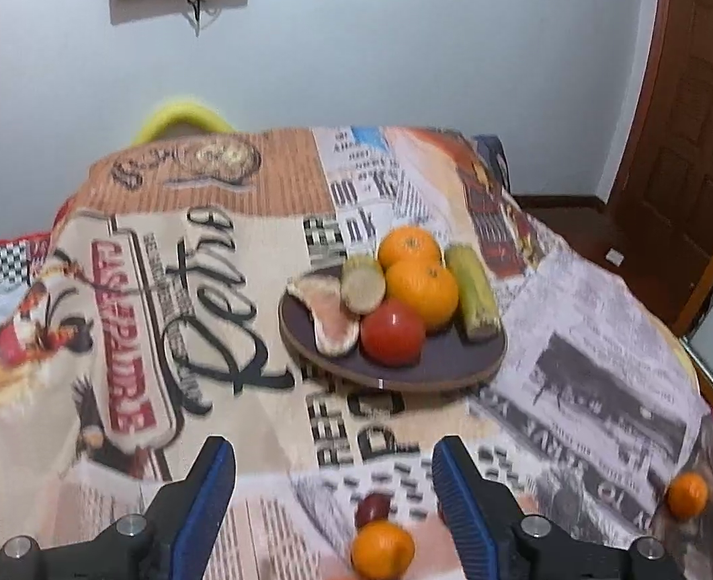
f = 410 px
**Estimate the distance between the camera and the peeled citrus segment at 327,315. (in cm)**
31.6

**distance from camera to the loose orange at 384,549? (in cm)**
17.8

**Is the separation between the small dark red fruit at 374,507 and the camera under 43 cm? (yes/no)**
Yes

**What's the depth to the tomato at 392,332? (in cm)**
29.1

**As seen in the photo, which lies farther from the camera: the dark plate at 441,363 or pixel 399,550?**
dark plate at 441,363

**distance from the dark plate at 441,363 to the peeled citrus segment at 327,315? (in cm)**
9.6

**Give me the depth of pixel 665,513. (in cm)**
22.0

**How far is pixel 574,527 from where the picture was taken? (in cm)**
21.4

